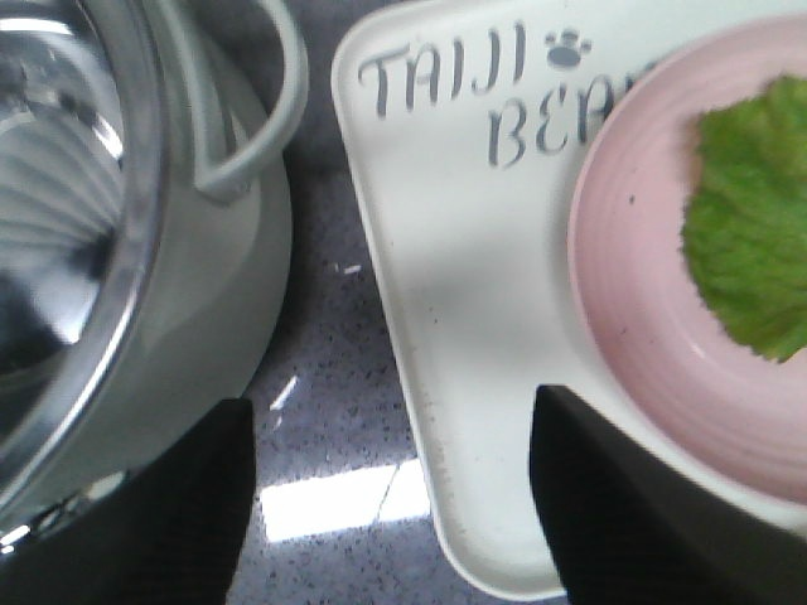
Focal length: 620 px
To aim straight at the tray, how far up or down in the end effector's frame should the gripper travel? Tell me briefly.
Jog 1.5 in up.
Relative to my fingertips, how far to the side is the tray? Tell me briefly.
1.7 in to the right, more or less.
Which way is the pink plate from the gripper, left or right? Tell me briefly.
I'm going with right.
How far in front of the tool tip does the pink plate sit along the gripper's axis, ignoring sideways offset? Tell me briefly.
About 4.7 in.
Teleop check — nudging the hand 10 in forward, would it still be short of the tray?
no
